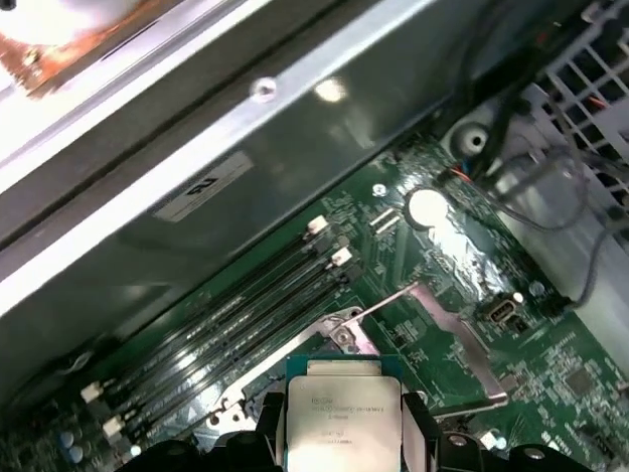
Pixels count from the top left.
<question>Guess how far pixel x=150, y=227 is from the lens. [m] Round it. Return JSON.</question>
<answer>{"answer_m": 0.12}</answer>
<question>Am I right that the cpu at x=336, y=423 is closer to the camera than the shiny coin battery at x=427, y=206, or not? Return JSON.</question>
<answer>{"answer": true}</answer>
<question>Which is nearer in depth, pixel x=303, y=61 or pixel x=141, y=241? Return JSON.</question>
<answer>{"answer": "pixel x=303, y=61"}</answer>
